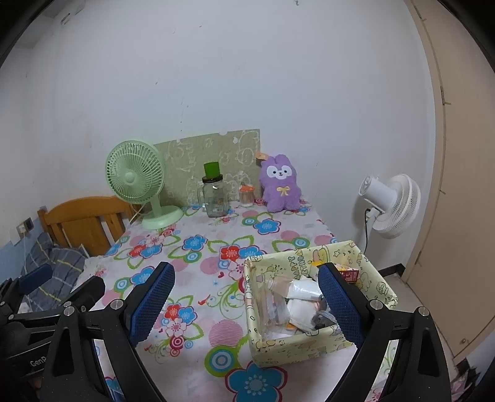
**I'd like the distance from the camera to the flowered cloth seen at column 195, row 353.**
23.3 centimeters

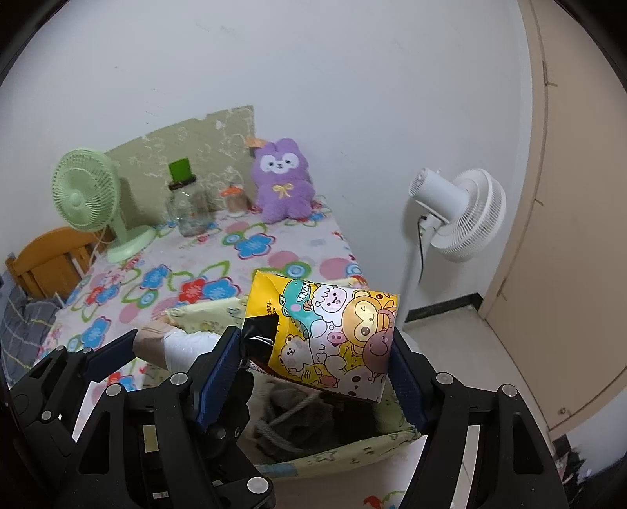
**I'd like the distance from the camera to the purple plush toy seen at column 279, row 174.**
52.1 centimeters

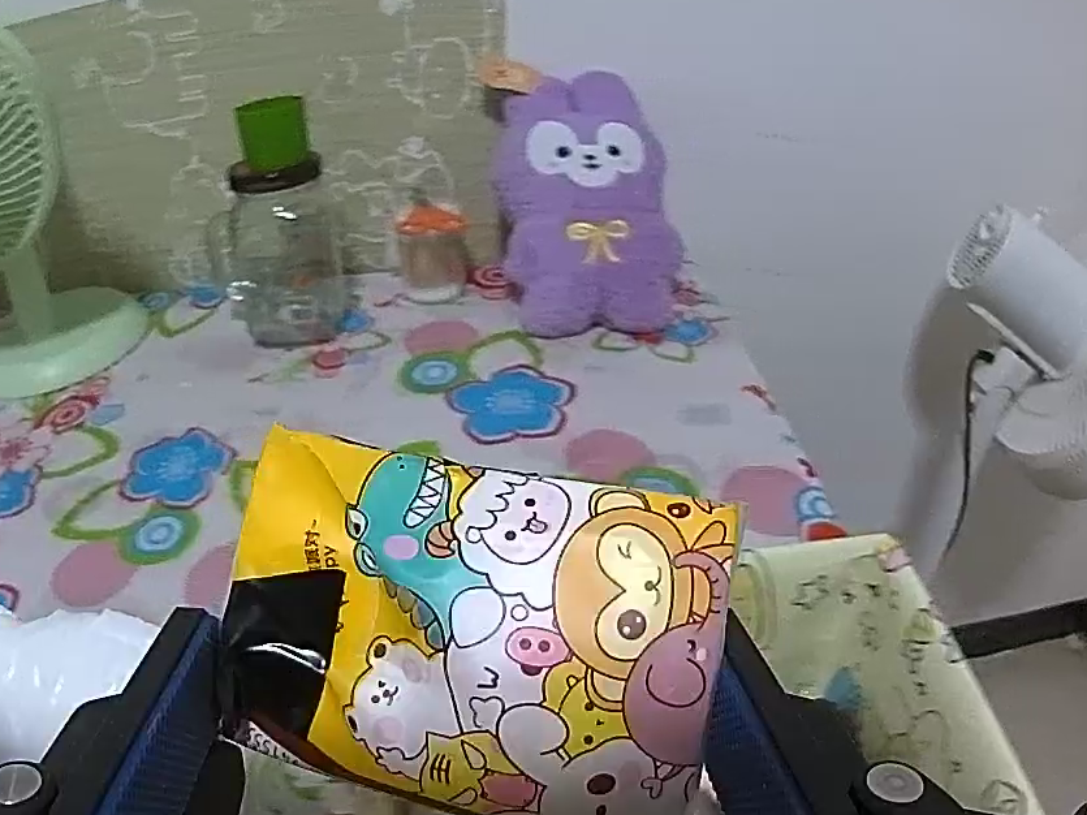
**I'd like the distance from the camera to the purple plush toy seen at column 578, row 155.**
58.4 centimeters

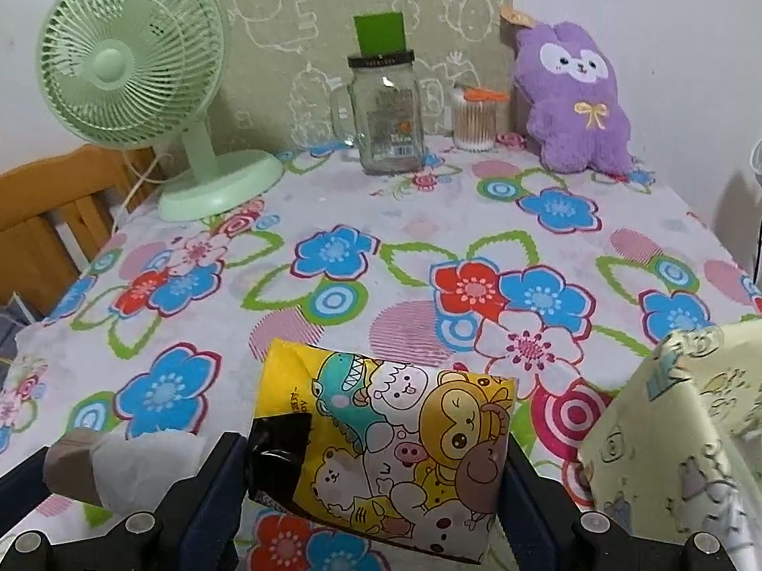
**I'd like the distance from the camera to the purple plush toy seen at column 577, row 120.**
37.6 centimeters

